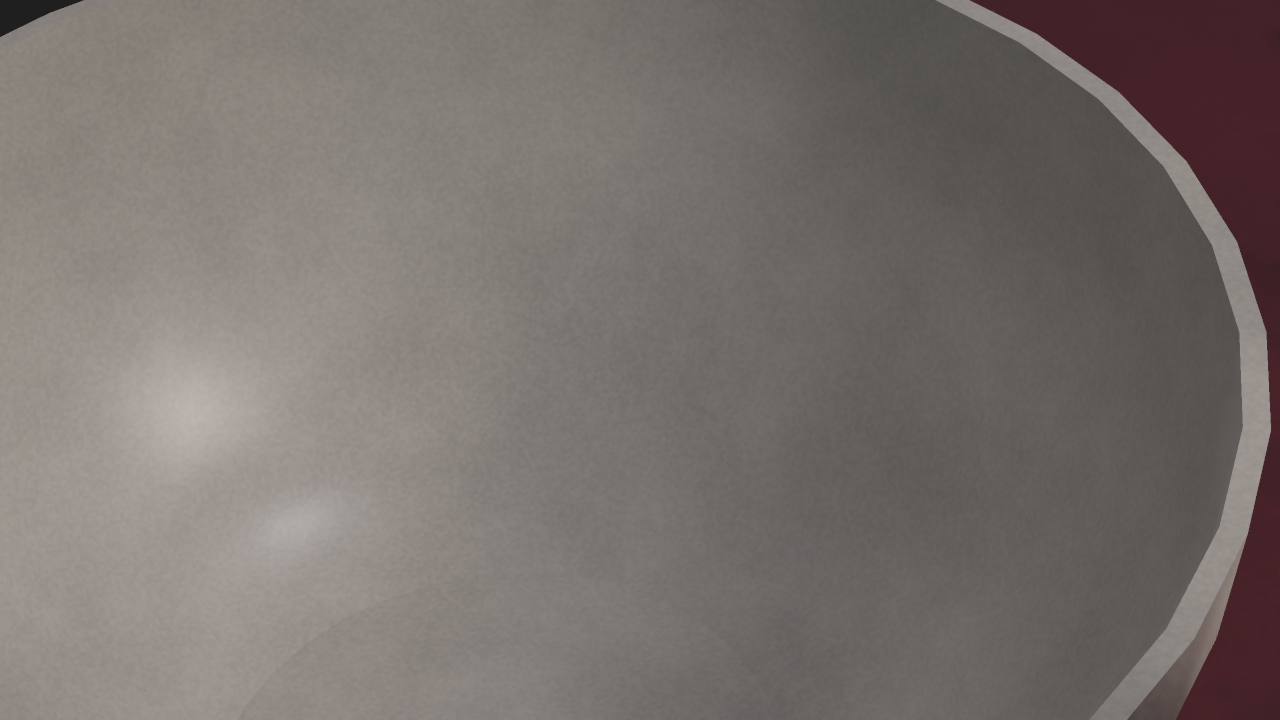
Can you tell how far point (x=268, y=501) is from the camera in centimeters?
Around 40.0 centimetres.
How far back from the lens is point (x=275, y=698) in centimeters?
Around 38.2 centimetres.
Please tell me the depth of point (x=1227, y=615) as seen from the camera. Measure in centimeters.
Around 38.7 centimetres.
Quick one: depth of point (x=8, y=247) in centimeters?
Around 38.3 centimetres.
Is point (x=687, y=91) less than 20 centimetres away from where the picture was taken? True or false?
False.
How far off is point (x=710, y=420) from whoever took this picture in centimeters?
Around 40.0 centimetres.
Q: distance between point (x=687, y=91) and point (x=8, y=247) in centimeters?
Around 9.8 centimetres.
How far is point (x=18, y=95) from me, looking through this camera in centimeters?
Around 37.8 centimetres.
